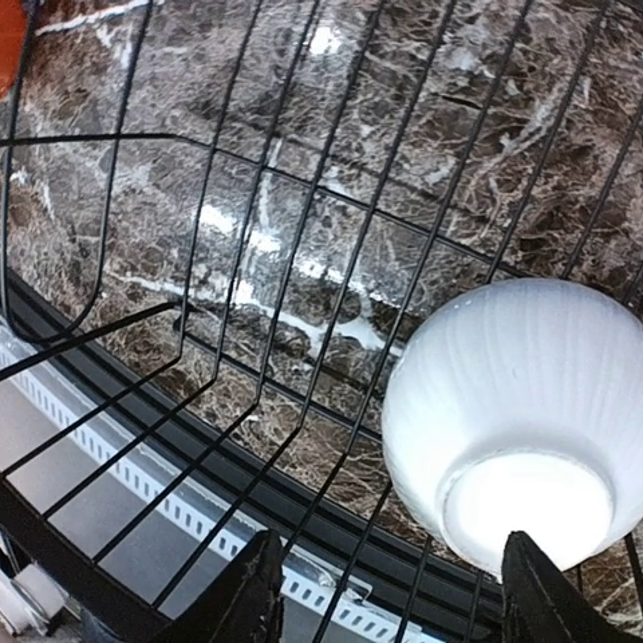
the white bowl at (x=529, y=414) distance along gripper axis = 0.036 metres
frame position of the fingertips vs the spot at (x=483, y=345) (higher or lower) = lower
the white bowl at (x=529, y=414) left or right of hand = right
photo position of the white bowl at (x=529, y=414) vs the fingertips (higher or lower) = higher
